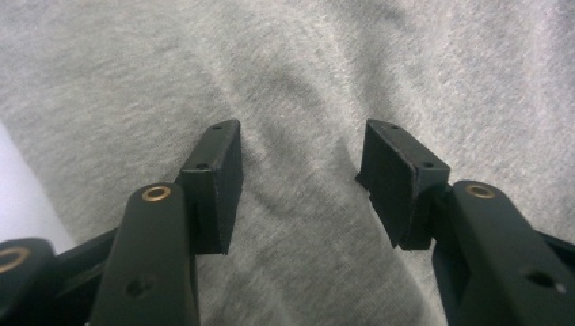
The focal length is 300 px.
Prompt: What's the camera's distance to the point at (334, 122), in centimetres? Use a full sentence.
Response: The depth of the point at (334, 122) is 12.0 cm.

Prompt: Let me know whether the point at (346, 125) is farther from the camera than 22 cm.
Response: no

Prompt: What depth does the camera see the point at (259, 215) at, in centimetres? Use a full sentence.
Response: Measured from the camera, the point at (259, 215) is 10.4 cm away.

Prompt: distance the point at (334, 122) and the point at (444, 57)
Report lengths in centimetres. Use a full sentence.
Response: distance from the point at (334, 122) to the point at (444, 57) is roughly 6.9 cm

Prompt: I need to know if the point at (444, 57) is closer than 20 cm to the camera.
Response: yes

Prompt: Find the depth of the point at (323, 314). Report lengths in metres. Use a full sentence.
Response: The distance between the lens and the point at (323, 314) is 0.103 m.

